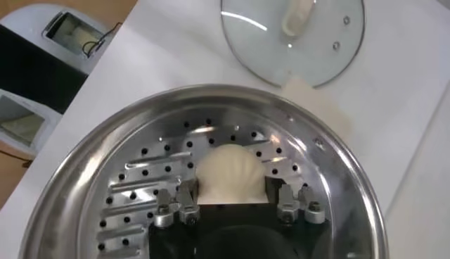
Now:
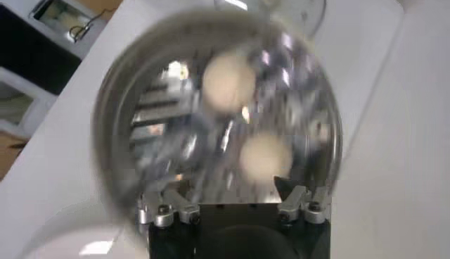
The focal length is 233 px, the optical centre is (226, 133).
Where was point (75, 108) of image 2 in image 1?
[57, 164]
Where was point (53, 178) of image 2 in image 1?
hidden
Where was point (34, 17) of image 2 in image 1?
[47, 35]
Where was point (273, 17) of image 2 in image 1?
[296, 50]
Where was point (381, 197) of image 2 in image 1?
out of view
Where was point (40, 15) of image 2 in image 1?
[54, 32]
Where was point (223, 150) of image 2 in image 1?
hidden
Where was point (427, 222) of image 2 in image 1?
out of view
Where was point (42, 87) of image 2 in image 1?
[52, 107]
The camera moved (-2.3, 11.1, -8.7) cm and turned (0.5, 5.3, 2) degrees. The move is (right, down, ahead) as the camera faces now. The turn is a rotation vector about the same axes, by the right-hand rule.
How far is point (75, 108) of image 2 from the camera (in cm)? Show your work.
In image 1: (57, 164)
Lens distortion: small
Without the rotation = (57, 164) rotated by (-0.5, -5.3, -2) degrees = (23, 175)
Parallax in y = 175 - 108 = 67 px
Pixels from centre = 175 - 133 = 42 px
Depth = (focal length * move down - pixels from centre * move ahead) / parallax = (233 * 11.1 - 42 * (-8.7)) / 67 = (2586.3 - (-365.4)) / 67 = 2951.7 / 67 = 44.1 cm
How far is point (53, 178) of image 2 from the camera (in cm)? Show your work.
In image 1: hidden, so can't triangulate
Depth: about 41.9 cm
